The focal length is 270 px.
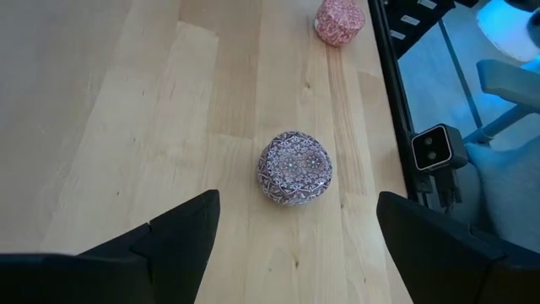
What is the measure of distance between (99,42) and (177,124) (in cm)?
11.2

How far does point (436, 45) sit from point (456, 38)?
335 mm

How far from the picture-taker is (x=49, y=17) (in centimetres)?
25.2

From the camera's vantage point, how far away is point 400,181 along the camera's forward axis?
1.064ft

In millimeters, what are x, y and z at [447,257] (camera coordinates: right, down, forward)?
(45, 27, 69)

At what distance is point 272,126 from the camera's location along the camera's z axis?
290 millimetres

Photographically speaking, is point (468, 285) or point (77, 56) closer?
point (468, 285)

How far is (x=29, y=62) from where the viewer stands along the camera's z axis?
229 millimetres

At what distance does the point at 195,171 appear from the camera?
0.241 m

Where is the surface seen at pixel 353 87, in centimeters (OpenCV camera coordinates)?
(10.9, -9.0, 36.4)

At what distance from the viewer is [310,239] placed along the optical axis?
253 mm

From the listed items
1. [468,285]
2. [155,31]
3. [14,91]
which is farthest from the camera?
[155,31]

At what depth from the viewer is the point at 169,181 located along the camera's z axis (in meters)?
0.229

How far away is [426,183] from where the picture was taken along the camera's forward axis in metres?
0.322

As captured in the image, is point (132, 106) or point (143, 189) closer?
point (143, 189)

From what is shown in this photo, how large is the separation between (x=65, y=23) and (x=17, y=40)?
0.136ft

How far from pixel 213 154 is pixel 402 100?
280 millimetres

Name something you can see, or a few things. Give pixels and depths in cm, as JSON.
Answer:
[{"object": "pink-purple patterned puck", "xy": [294, 167], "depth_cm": 23.1}]
